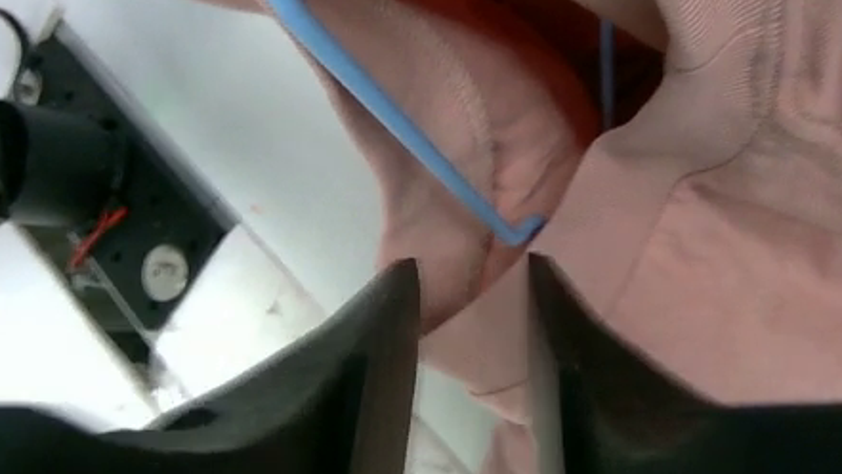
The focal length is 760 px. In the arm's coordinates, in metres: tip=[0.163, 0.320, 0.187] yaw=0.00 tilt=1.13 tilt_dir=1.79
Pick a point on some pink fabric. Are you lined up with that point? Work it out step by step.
Pink fabric: pixel (831, 215)
Going straight down, the gripper lands at: (663, 303)
Offset right in the picture ≈ 0.065 m
Offset up in the picture ≈ 0.015 m
Picture right, in the arm's axes = (cos(yaw), sin(yaw)) = (cos(0.00), sin(0.00)) = (1.000, 0.000)
Picture up, in the arm's axes = (-sin(yaw), cos(yaw)) = (0.000, 1.000)
Move = offset right * picture right + offset up * picture up = 0.065 * (1.000, 0.000) + 0.015 * (0.000, 1.000) = (0.065, 0.015) m
Target = tip + move = (0.163, 0.320) + (0.065, 0.015) = (0.228, 0.335) m
Distance to move = sqrt(0.065^2 + 0.015^2) = 0.067 m
Lined up (within 0.02 m)? 0.067 >= 0.02, so no
